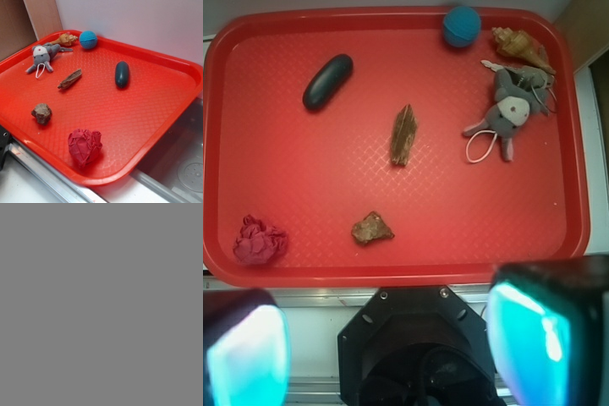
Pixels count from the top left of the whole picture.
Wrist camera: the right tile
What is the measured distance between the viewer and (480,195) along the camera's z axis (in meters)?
0.302

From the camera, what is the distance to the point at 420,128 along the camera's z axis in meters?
0.305

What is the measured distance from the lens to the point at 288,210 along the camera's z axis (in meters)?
0.286

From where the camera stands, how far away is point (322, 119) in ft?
0.977

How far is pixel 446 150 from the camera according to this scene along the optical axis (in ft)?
0.998

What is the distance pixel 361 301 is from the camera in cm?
28.2

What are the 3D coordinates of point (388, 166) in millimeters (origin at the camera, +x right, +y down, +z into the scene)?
(-18, -38, 298)

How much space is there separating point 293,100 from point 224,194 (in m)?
0.126

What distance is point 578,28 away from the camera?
29.9cm

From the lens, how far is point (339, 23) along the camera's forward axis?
30.5cm

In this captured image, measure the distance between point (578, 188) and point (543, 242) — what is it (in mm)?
69

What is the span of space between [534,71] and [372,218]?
9.76 inches

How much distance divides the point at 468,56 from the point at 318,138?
0.193 meters

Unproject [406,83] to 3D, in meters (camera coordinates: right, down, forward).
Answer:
(0.001, -0.131, 0.308)
